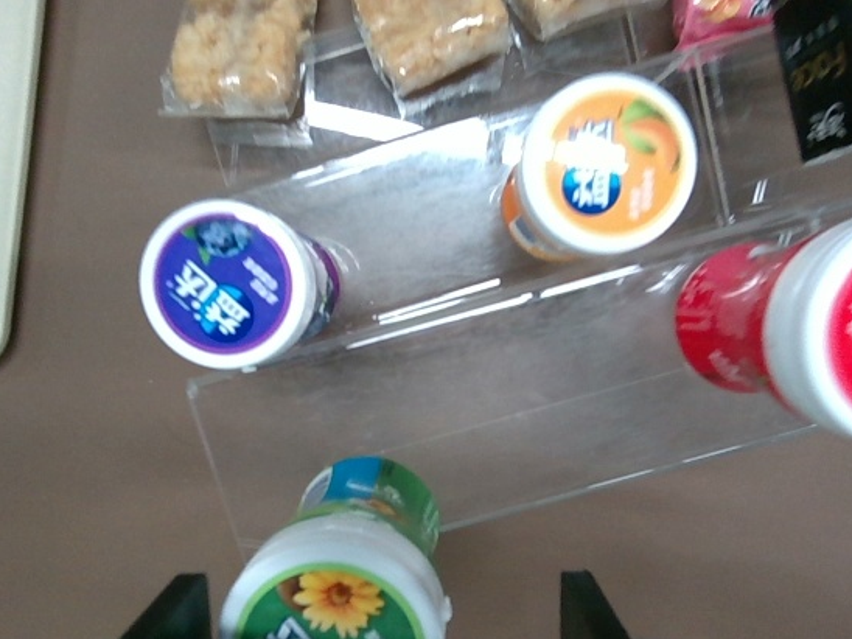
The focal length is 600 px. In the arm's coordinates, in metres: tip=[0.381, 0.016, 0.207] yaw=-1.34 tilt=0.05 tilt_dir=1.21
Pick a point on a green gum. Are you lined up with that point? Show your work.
Green gum: at (336, 630)
Where the gripper would land: (390, 578)
Error right in the image: about -0.011 m
Error up in the image: about -0.005 m
Image right, in the arm's axes = (cos(yaw), sin(yaw)) = (cos(-1.34), sin(-1.34)) = (0.229, -0.973)
Image up, in the arm's axes = (-sin(yaw), cos(yaw)) = (0.973, 0.229)
Move = error right * image right + error up * image up = -0.011 * (0.229, -0.973) + (-0.005) * (0.973, 0.229) = (-0.007, 0.010) m
New position = tip + move = (0.381, 0.016) + (-0.007, 0.010) = (0.374, 0.026) m
Length of the move = sqrt((-0.007)^2 + 0.010^2) = 0.012 m
Lined up (within 0.02 m)? 0.012 < 0.02, so yes
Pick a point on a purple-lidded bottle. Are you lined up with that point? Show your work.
Purple-lidded bottle: at (224, 285)
Where the gripper would land: (390, 578)
Error right in the image: about -0.056 m
Error up in the image: about 0.079 m
Image right, in the arm's axes = (cos(yaw), sin(yaw)) = (cos(-1.34), sin(-1.34)) = (0.229, -0.973)
Image up, in the arm's axes = (-sin(yaw), cos(yaw)) = (0.973, 0.229)
Move = error right * image right + error up * image up = -0.056 * (0.229, -0.973) + 0.079 * (0.973, 0.229) = (0.064, 0.073) m
New position = tip + move = (0.381, 0.016) + (0.064, 0.073) = (0.445, 0.089) m
Length of the move = sqrt(0.064^2 + 0.073^2) = 0.097 m
Lined up (within 0.02 m)? 0.097 >= 0.02, so no
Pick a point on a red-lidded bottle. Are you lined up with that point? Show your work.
Red-lidded bottle: at (840, 325)
Where the gripper would land: (390, 578)
Error right in the image: about 0.101 m
Error up in the image: about 0.065 m
Image right, in the arm's axes = (cos(yaw), sin(yaw)) = (cos(-1.34), sin(-1.34)) = (0.229, -0.973)
Image up, in the arm's axes = (-sin(yaw), cos(yaw)) = (0.973, 0.229)
Move = error right * image right + error up * image up = 0.101 * (0.229, -0.973) + 0.065 * (0.973, 0.229) = (0.086, -0.083) m
New position = tip + move = (0.381, 0.016) + (0.086, -0.083) = (0.467, -0.067) m
Length of the move = sqrt(0.086^2 + (-0.083)^2) = 0.120 m
Lined up (within 0.02 m)? 0.120 >= 0.02, so no
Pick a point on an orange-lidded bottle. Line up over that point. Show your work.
Orange-lidded bottle: at (605, 165)
Where the gripper would land: (390, 578)
Error right in the image: about 0.065 m
Error up in the image: about 0.113 m
Image right, in the arm's axes = (cos(yaw), sin(yaw)) = (cos(-1.34), sin(-1.34)) = (0.229, -0.973)
Image up, in the arm's axes = (-sin(yaw), cos(yaw)) = (0.973, 0.229)
Move = error right * image right + error up * image up = 0.065 * (0.229, -0.973) + 0.113 * (0.973, 0.229) = (0.125, -0.037) m
New position = tip + move = (0.381, 0.016) + (0.125, -0.037) = (0.506, -0.021) m
Length of the move = sqrt(0.125^2 + (-0.037)^2) = 0.130 m
Lined up to begin with (within 0.02 m)? 0.130 >= 0.02, so no
